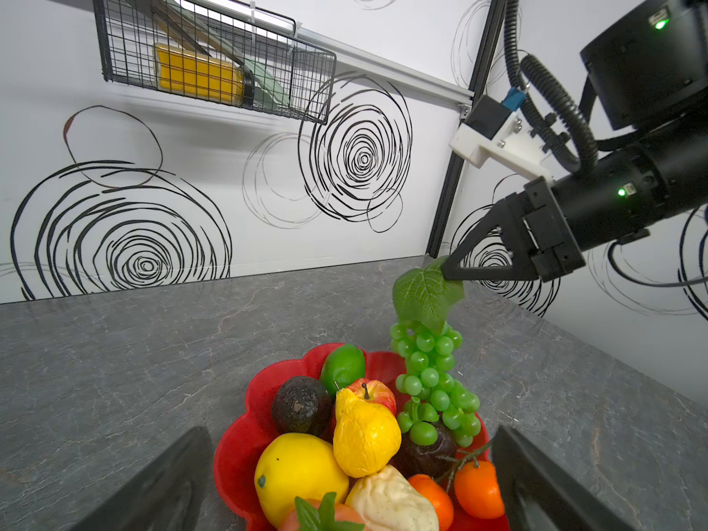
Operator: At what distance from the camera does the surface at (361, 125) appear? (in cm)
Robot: Close to 69 centimetres.
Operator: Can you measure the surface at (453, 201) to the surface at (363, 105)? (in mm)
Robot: Roughly 402 millimetres in a straight line.
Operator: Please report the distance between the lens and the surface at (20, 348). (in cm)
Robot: Depth: 36 centimetres.
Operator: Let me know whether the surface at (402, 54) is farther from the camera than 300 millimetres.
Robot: Yes
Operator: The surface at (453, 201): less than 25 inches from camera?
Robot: No
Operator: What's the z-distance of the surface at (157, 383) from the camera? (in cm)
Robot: That's 35 centimetres.
